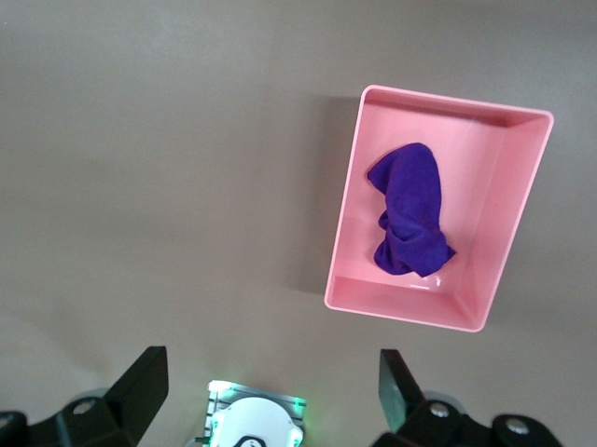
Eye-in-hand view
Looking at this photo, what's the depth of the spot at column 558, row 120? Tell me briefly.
Maybe 20.9 inches.
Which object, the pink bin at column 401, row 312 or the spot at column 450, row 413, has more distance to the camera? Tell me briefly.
The pink bin at column 401, row 312 is deeper.
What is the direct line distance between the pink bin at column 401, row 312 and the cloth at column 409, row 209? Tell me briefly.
About 6.2 inches, straight-line.
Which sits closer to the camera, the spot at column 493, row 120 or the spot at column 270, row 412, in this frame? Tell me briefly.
I'd say the spot at column 493, row 120.
